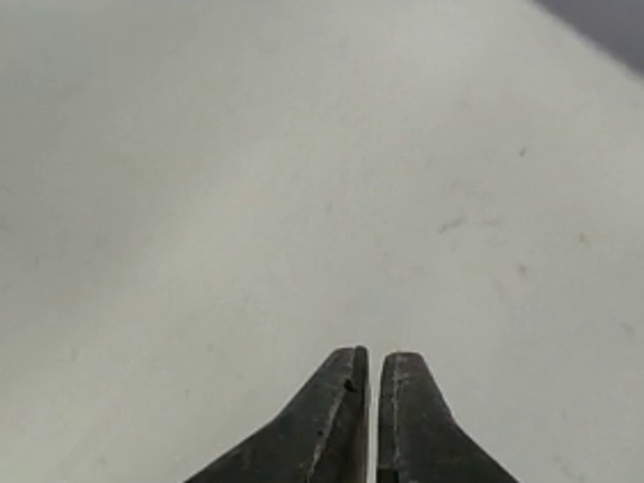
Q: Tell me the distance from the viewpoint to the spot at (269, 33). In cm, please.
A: Approximately 42.1cm.
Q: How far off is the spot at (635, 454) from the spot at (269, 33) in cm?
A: Approximately 24.5cm.
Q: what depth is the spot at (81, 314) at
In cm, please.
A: Approximately 28.5cm.
